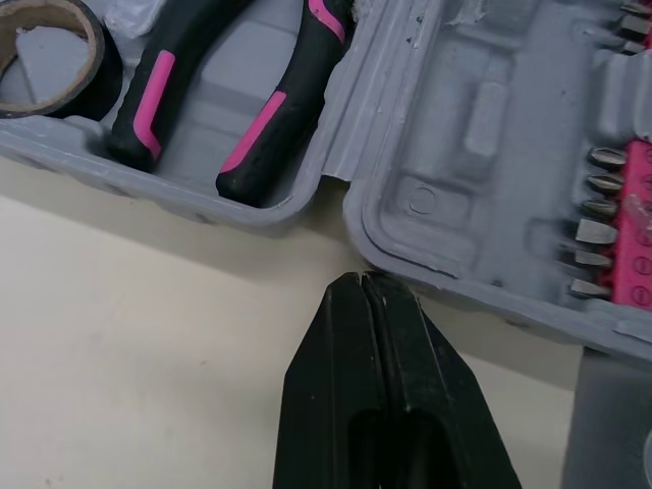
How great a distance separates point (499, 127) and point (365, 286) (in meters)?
0.070

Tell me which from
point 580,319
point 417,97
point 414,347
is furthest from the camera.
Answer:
point 417,97

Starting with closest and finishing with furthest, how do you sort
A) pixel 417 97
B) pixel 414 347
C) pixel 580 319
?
pixel 414 347
pixel 580 319
pixel 417 97

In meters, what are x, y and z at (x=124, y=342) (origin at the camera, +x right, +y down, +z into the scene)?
(-0.057, 0.027, 0.110)

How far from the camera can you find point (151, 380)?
108mm

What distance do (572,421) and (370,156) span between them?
0.089 m

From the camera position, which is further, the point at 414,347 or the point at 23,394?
the point at 23,394

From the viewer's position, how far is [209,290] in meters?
0.114

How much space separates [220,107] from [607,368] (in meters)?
0.131

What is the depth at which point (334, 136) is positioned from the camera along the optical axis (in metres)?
0.105

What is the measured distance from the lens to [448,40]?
12.4cm

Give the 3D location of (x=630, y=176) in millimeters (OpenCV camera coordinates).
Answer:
(81, -18, 106)

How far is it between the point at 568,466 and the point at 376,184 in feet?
0.296

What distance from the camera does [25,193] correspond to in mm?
118

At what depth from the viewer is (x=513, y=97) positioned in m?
0.123

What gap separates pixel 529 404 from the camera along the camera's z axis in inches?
4.20

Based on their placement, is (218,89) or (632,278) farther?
(218,89)

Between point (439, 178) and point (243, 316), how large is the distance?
68mm

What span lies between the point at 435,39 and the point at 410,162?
3.6 centimetres

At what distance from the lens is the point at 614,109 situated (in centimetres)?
11.5

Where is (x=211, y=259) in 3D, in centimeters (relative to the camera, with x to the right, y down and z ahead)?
(-3.4, 0.4, 11.4)

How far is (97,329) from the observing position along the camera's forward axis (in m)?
0.111
